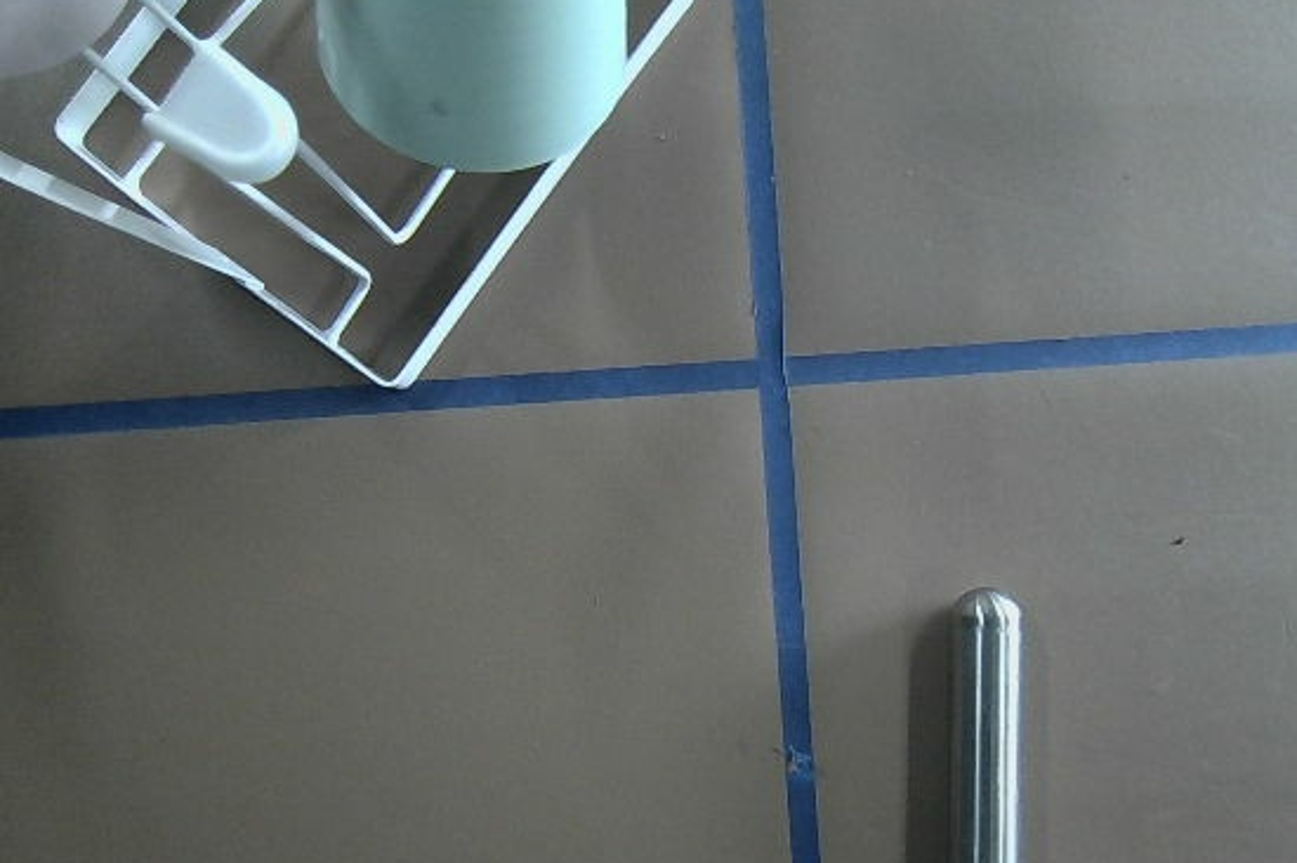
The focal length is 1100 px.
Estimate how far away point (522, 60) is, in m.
0.243
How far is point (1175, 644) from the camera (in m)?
0.380
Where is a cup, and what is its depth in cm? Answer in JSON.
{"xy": [496, 81], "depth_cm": 24.5}
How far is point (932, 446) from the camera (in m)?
0.370
